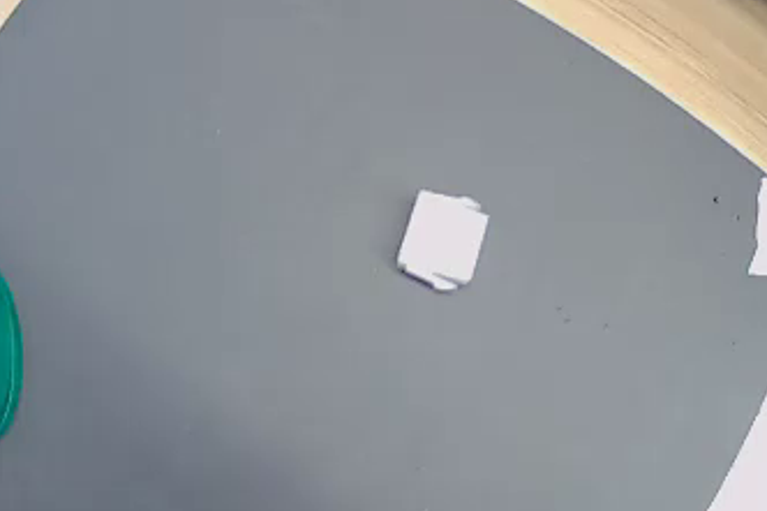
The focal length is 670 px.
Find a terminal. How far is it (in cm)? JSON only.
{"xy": [444, 243], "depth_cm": 21.4}
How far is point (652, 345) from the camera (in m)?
0.224
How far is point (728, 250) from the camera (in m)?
0.237
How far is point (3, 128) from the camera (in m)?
0.214
